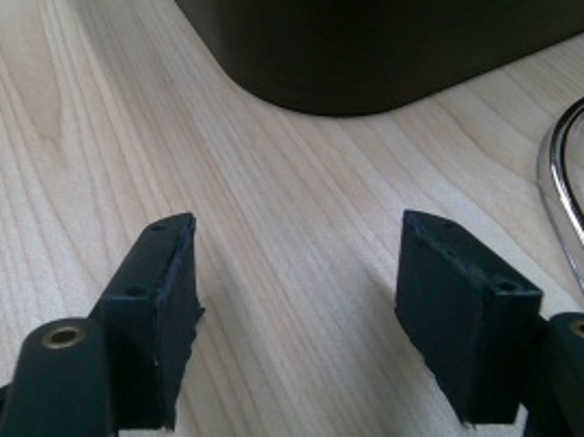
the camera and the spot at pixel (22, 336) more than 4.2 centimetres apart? Yes.
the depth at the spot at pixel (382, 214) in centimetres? 12.3
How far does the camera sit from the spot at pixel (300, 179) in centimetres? 12.7
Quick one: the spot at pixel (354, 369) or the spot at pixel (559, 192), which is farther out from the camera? spot at pixel (559, 192)
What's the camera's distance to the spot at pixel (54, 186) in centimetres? 12.2
